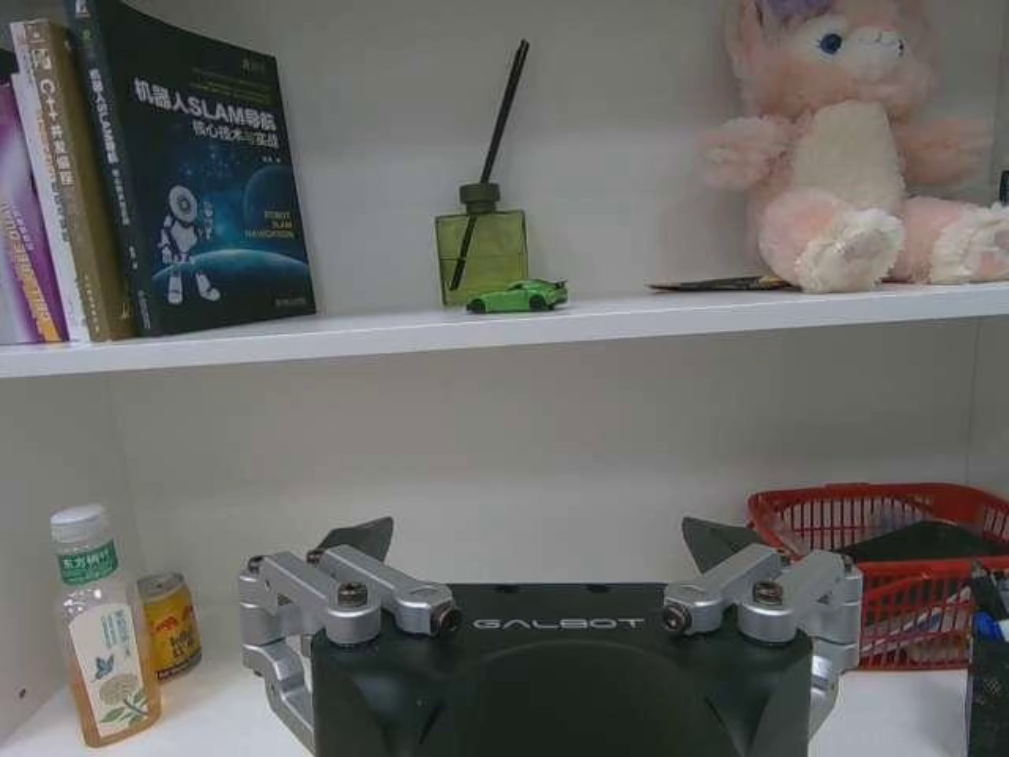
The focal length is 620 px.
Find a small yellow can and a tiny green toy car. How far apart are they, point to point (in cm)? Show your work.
Small yellow can: pixel (171, 625), depth ≈ 60.5 cm
Tiny green toy car: pixel (517, 297), depth ≈ 47.6 cm
Gap in the image plane ≈ 45.4 cm
Depth gap = 60.5 - 47.6 = 12.9 cm
Total distance = sqrt(gap in the image plane^2 + depth gap^2) = sqrt(45.4^2 + 12.9^2) = 47.2 cm
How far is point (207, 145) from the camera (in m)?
0.545
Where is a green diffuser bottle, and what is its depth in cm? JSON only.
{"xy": [481, 251], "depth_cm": 61.7}
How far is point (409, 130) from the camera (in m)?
0.633
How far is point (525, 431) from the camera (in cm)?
69.1
